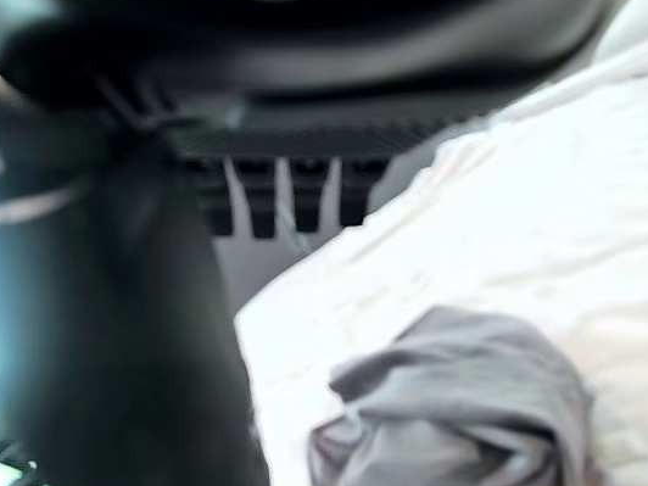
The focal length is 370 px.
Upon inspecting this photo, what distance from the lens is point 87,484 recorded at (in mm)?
56

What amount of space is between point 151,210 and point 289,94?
29 millimetres

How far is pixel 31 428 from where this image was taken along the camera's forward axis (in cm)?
5.2

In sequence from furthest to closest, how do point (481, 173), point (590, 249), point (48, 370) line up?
point (481, 173)
point (590, 249)
point (48, 370)

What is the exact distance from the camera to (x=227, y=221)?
0.408 feet

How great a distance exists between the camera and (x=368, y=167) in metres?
0.10

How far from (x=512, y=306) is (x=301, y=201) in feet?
1.15

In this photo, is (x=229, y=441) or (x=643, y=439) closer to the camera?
(x=229, y=441)

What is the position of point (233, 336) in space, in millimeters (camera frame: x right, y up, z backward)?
(-19, -19, -74)

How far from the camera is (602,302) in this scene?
0.32m

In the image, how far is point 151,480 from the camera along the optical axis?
0.06 metres

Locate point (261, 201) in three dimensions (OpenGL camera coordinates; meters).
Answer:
(-0.020, 0.013, -0.115)

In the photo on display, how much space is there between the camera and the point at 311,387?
19.35 inches

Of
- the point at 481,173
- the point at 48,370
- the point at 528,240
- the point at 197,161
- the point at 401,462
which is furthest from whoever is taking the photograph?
the point at 481,173

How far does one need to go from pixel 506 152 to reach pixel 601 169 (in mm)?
434

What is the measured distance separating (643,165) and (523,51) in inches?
22.54

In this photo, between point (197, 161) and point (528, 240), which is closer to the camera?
point (197, 161)

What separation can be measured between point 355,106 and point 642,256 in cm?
39.4

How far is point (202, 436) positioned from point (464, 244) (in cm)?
60.4

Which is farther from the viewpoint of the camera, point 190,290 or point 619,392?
point 619,392

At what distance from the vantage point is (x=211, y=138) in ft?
0.22

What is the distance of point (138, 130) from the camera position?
0.185ft

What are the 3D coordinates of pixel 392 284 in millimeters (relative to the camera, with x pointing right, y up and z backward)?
(119, -72, -647)
